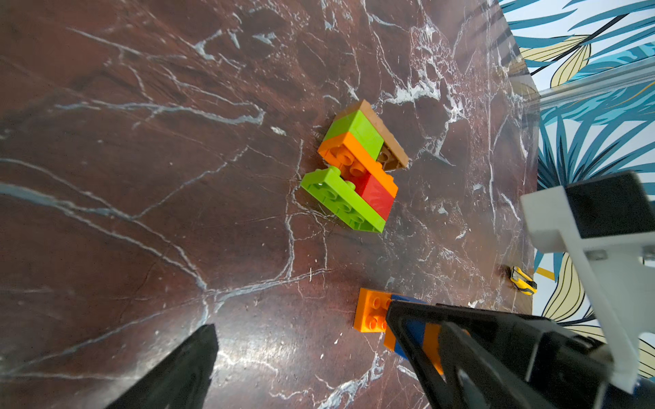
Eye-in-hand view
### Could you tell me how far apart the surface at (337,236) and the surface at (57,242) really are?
15.3 cm.

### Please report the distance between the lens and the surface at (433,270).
27.5 cm.

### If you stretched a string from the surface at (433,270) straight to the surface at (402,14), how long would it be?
27.1 cm.

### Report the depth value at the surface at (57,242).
9.6 cm.

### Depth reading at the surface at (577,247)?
11.6 cm.

